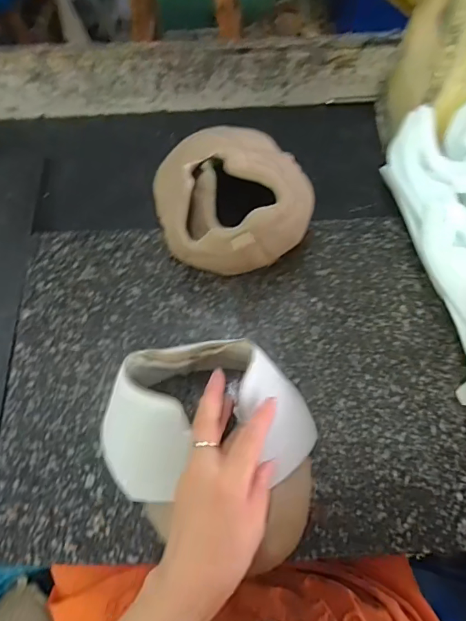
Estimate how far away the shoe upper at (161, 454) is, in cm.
38.8
